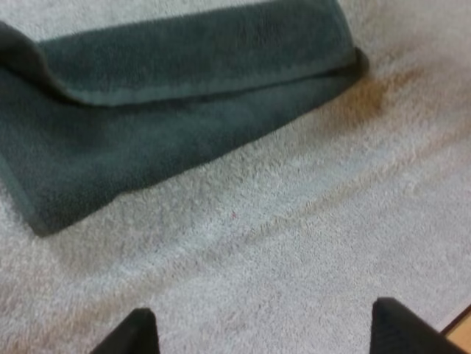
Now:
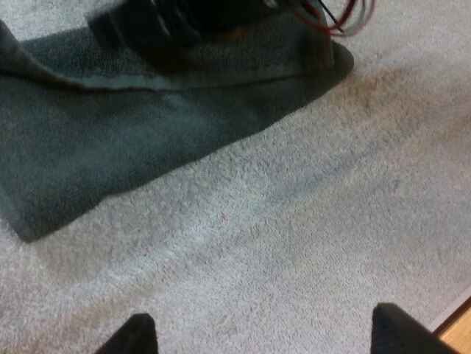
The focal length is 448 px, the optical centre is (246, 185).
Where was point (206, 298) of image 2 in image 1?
[215, 294]
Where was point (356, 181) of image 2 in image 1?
[366, 181]
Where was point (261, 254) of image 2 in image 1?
[270, 252]
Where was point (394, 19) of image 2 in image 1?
[407, 20]
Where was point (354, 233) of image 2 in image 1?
[363, 233]
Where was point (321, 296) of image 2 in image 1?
[330, 296]
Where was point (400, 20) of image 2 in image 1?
[413, 21]
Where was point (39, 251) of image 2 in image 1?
[51, 245]
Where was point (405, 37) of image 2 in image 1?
[418, 38]
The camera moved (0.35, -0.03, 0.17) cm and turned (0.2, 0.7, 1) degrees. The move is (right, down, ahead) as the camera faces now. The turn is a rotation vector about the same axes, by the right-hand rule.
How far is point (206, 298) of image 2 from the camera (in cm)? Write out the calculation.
Same point in image 1: (215, 294)
Lens distortion: small
With the camera's turn undone = (215, 294) rotated by (-0.2, -0.7, -1) degrees = (211, 296)
Shift in x = 211 - 206 = 5 px, too small to triangulate
Depth by eye: about 29.5 cm
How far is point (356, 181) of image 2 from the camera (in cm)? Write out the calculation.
Same point in image 1: (366, 181)
Lens distortion: small
With the camera's turn undone = (366, 181) rotated by (-0.2, -0.7, -1) degrees = (360, 181)
Shift in x = 360 - 356 = 4 px, too small to triangulate
Depth by eye: about 36.0 cm
